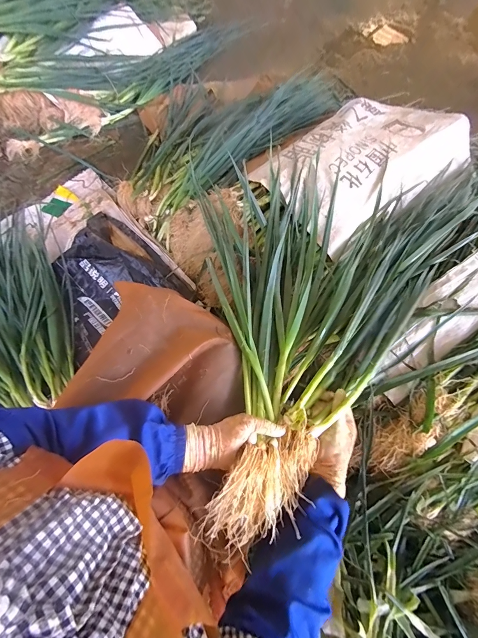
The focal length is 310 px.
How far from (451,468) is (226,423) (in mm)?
403

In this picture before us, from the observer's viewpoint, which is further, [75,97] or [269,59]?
[269,59]

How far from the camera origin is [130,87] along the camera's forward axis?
50.81 inches

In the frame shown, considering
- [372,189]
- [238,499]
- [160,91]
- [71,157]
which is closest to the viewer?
[238,499]

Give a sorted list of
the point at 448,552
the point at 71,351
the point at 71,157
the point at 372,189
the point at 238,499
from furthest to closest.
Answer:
the point at 71,157, the point at 71,351, the point at 372,189, the point at 448,552, the point at 238,499

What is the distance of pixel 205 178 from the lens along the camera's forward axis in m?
0.888

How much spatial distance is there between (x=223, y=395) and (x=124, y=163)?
1.091 m

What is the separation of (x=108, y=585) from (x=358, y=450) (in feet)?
1.607

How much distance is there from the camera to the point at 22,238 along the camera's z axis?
1031 millimetres

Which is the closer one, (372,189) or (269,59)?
(372,189)

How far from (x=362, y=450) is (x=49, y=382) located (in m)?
0.791

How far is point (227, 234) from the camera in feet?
2.211

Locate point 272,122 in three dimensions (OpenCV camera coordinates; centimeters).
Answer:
(9.9, -58.5, 91.8)

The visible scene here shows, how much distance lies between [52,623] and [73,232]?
1066mm

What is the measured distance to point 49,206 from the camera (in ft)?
3.593

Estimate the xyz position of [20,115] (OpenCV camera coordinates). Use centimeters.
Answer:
(-86.6, -80.4, 121.6)

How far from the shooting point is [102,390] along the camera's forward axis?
505mm

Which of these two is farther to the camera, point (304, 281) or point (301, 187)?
point (301, 187)

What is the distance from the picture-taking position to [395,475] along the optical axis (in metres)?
0.552

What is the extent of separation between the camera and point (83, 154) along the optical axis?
3.987 ft

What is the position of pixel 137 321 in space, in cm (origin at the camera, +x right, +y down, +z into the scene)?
(-18.2, 0.5, 55.0)

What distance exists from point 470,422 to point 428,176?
0.559 metres

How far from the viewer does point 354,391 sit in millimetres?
486
